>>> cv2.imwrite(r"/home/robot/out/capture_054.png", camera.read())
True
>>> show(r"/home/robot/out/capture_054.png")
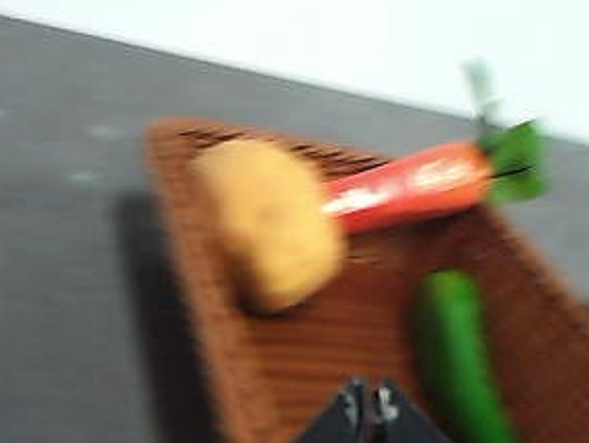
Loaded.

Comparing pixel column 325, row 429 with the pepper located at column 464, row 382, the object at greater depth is the pepper located at column 464, row 382.
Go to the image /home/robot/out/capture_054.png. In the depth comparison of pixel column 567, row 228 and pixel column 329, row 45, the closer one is pixel column 567, row 228.
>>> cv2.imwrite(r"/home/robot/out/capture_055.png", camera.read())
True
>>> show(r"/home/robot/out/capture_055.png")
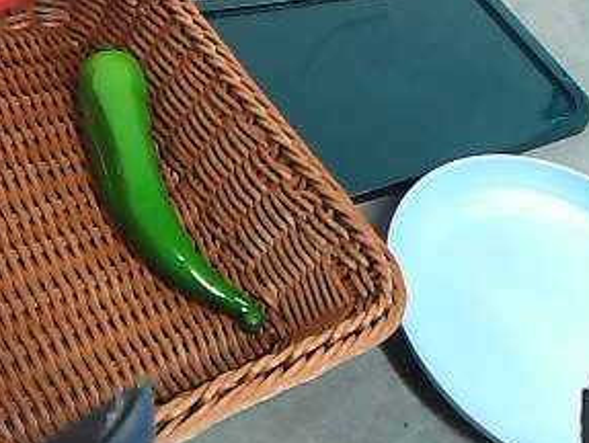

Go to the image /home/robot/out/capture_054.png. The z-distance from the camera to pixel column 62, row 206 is 485 millimeters.
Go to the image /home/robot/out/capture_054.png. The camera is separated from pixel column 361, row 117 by 778 millimeters.
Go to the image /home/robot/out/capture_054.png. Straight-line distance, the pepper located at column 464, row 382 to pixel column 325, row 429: 279 millimeters.
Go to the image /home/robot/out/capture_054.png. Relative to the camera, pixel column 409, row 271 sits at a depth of 508 millimeters.
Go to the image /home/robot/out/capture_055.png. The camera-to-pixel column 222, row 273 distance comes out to 431 millimeters.
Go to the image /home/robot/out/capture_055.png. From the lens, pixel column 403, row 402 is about 424 millimeters away.
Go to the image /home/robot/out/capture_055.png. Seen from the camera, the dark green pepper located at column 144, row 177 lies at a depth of 420 millimeters.
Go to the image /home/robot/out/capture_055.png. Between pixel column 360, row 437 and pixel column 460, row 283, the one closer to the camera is pixel column 360, row 437.
